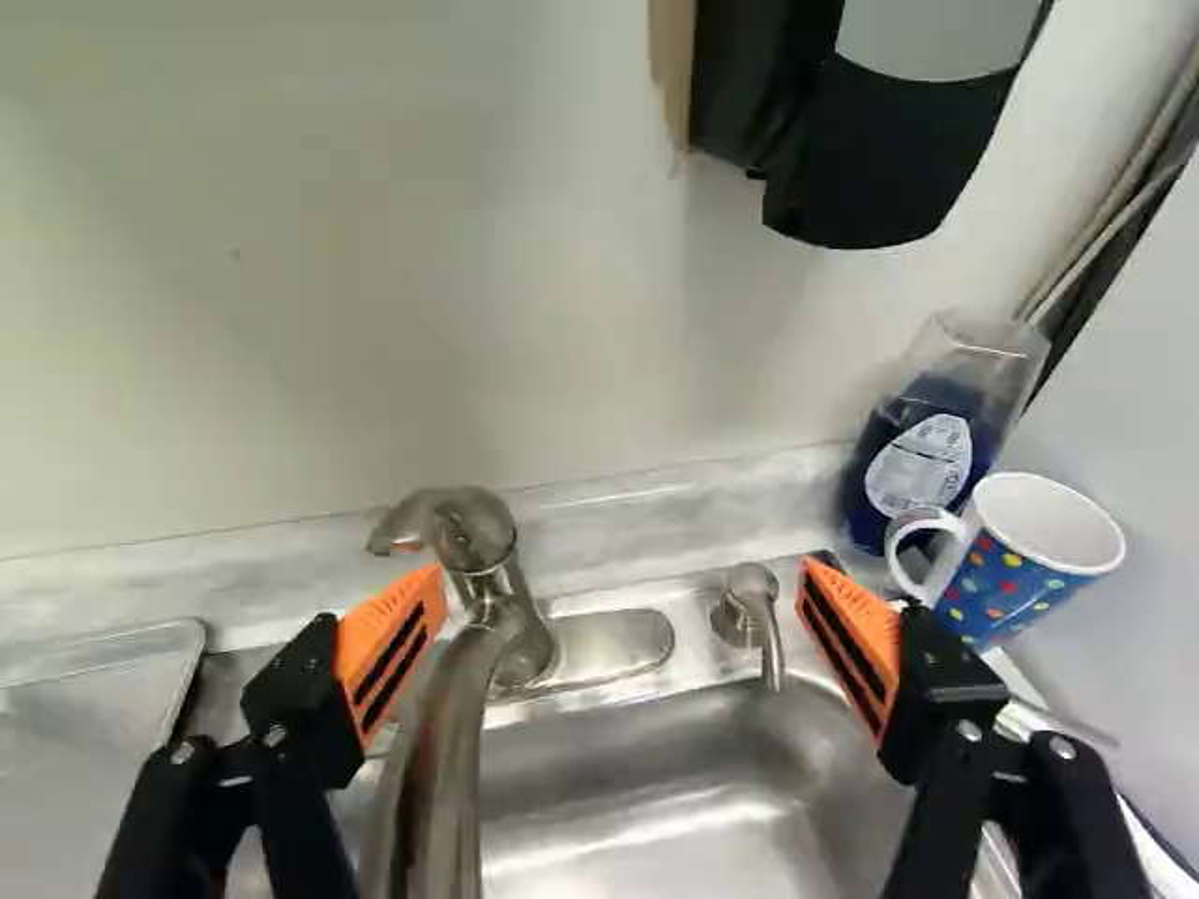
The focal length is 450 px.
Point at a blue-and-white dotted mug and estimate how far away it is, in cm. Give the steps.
Location: (1008, 587)
Opposite edges: (971, 498), (1045, 611)
Apparent size = sqrt((1045 - 971)**2 + (611 - 498)**2) = 135 px
Real size ~ 9.0 cm
Distance from the camera = focal length * real size / apparent size = 450 * 9.0 / 135 = 30.0 cm
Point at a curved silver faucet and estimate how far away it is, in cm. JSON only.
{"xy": [452, 750], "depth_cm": 15.4}
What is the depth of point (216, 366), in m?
0.265
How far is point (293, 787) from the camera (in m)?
0.092
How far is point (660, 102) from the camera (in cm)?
22.5
